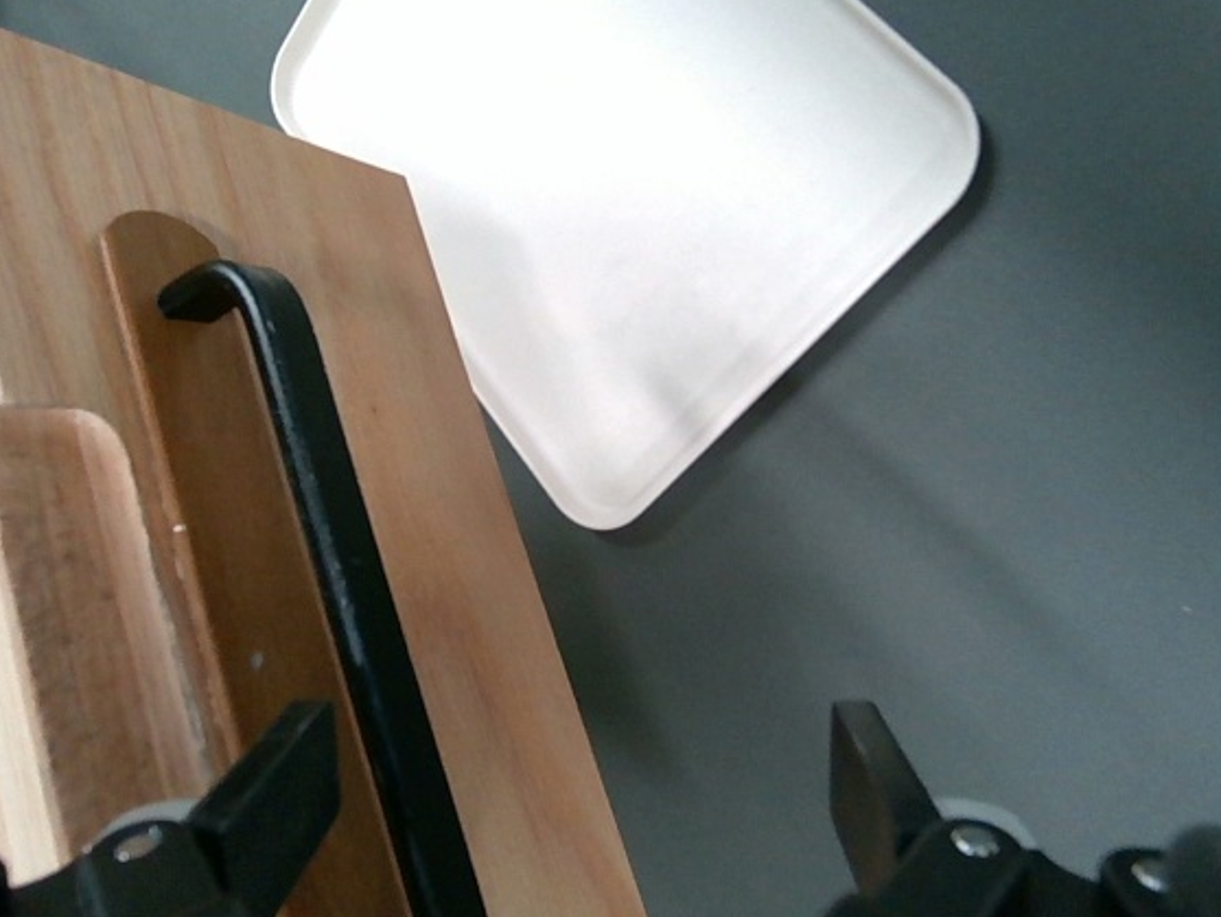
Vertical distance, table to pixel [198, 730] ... 0.284 metres
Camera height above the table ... 0.382 metres
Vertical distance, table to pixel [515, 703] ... 0.191 metres
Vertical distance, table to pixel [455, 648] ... 0.208 metres
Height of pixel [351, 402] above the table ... 0.216 metres
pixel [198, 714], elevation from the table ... 0.284 metres
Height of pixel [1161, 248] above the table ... 0.000 metres
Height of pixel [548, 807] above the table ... 0.192 metres
